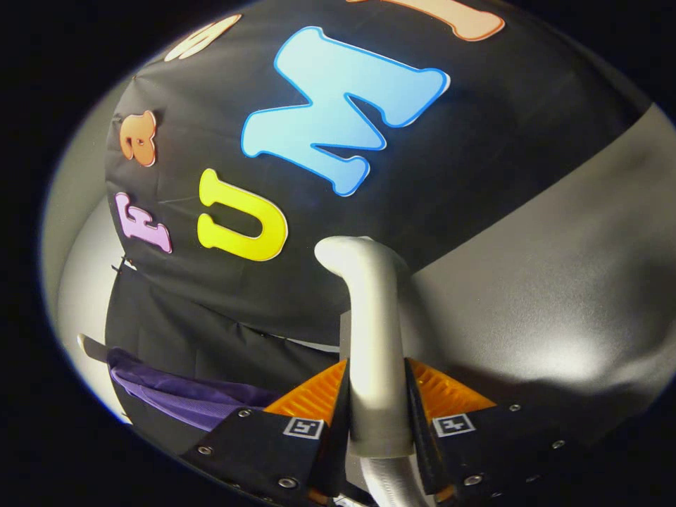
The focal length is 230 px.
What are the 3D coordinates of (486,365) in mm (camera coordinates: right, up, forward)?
(97, -88, 115)

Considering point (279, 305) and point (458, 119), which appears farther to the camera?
point (279, 305)

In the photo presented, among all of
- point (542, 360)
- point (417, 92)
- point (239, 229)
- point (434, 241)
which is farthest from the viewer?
point (239, 229)

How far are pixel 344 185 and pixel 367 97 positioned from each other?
0.215 m

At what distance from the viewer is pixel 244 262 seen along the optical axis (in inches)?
28.84

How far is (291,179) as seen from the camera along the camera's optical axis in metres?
0.473

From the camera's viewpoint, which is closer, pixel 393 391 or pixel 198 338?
pixel 393 391

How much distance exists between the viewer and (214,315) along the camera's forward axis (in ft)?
3.143

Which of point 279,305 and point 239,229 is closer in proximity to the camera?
point 239,229

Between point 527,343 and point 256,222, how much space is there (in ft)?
2.022

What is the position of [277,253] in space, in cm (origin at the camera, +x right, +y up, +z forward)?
(-18.2, 0.0, 67.0)

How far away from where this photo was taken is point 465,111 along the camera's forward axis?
0.288m

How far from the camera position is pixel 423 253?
562mm

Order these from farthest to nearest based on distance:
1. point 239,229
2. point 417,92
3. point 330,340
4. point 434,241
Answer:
point 330,340, point 239,229, point 434,241, point 417,92

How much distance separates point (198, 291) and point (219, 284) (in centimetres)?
16.3

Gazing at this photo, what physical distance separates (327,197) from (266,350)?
862 millimetres

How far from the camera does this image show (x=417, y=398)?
0.265ft

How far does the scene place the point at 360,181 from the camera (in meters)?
0.451

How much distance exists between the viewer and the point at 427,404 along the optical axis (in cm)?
7.4

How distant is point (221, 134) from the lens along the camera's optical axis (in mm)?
398

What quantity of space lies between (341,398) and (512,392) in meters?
0.109

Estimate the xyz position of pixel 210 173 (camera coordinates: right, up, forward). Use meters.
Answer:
(-0.326, 0.227, 0.482)

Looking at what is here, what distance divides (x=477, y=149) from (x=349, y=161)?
0.251 metres
